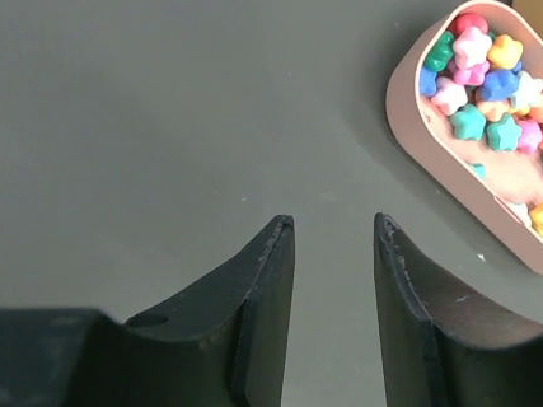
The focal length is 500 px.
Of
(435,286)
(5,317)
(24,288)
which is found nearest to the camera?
(5,317)

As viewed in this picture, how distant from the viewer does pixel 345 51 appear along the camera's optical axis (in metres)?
0.288

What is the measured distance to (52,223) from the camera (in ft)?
0.805

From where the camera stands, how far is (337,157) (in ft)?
0.933

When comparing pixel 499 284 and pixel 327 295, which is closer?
pixel 327 295

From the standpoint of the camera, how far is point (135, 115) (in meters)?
0.256

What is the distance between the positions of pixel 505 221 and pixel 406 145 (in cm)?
7.3

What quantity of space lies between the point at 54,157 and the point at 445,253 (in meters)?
0.224

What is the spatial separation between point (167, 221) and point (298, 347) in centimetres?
9.7

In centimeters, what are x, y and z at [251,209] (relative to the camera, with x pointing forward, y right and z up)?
(27.0, -1.0, -0.3)

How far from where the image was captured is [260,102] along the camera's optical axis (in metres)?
0.273

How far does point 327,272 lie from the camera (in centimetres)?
28.0

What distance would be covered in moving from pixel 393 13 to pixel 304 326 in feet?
0.642

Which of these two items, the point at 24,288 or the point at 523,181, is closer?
the point at 24,288

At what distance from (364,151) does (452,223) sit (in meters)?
0.074

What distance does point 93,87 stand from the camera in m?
0.251

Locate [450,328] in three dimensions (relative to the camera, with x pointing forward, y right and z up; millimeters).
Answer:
(67, 25, -17)

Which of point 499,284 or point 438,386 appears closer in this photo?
point 438,386

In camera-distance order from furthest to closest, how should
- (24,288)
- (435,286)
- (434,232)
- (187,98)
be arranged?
(434,232), (187,98), (24,288), (435,286)

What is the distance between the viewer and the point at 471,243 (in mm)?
306

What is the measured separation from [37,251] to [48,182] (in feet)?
0.105

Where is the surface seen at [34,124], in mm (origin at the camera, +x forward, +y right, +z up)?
(244, -110, 38)

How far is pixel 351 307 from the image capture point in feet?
0.930
